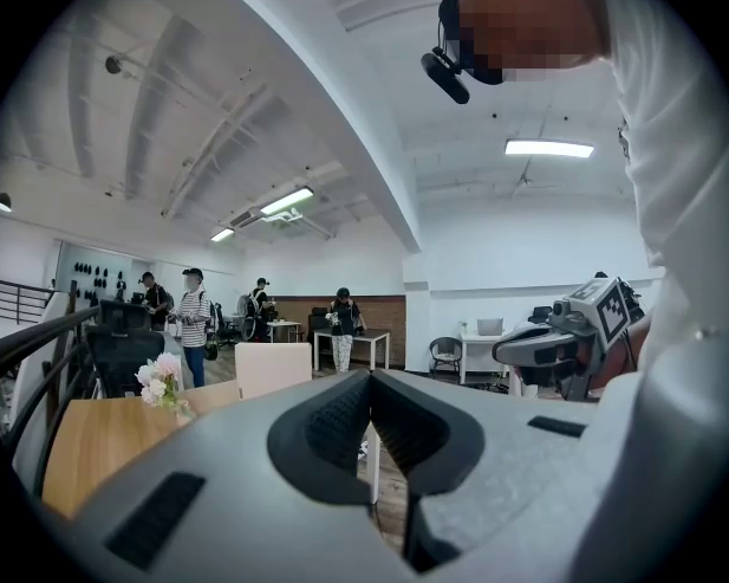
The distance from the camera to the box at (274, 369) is 52.4 centimeters.
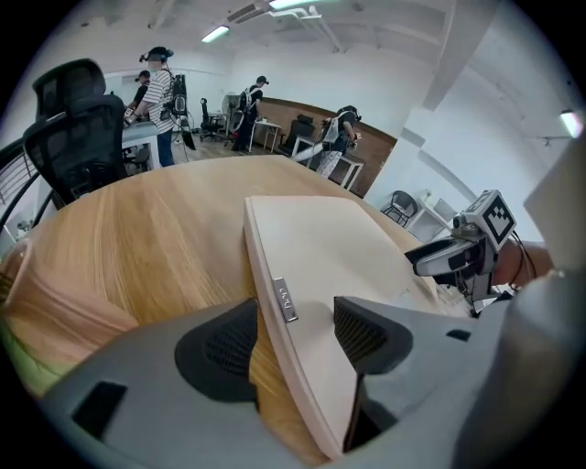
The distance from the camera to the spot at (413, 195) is 210.1 centimeters.
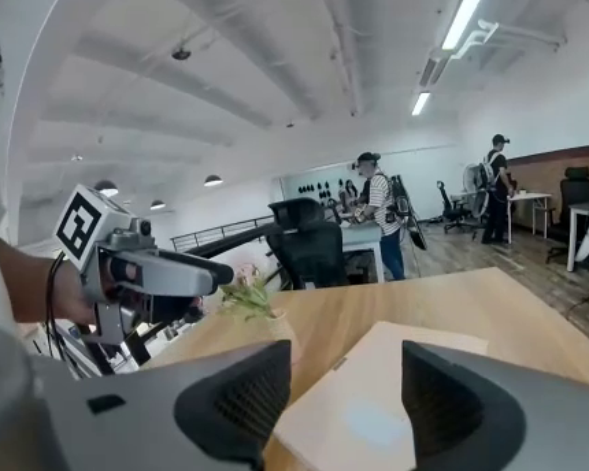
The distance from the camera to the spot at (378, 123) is 482.6 centimeters.
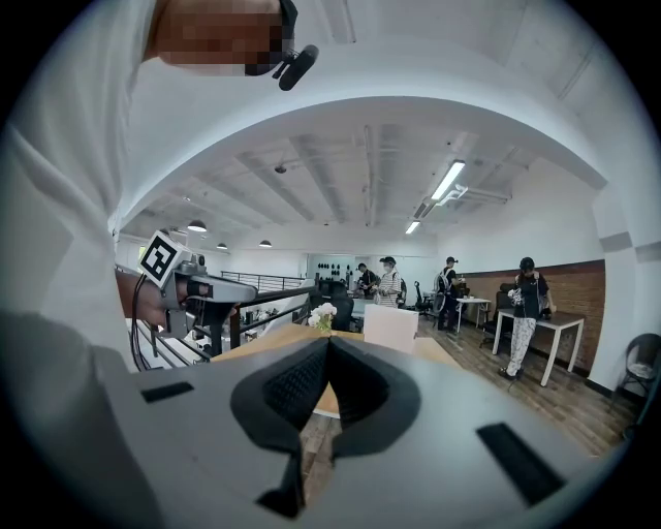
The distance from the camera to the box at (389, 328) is 58.2 centimeters.
